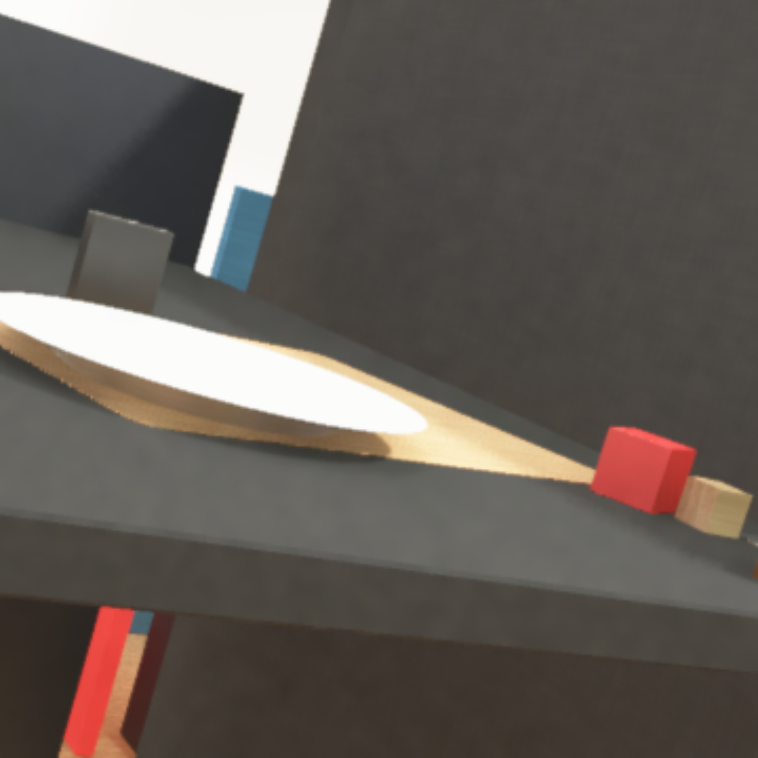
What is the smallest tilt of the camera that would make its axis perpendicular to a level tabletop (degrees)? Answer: 84°
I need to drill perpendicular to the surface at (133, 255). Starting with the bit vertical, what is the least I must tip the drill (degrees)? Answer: 90°
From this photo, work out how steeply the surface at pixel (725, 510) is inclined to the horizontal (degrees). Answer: 89°
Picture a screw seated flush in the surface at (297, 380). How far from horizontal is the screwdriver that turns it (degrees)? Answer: 73°
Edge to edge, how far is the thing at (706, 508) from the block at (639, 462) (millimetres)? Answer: 6 millimeters
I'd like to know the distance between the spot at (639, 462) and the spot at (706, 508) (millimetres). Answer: 46 millimeters
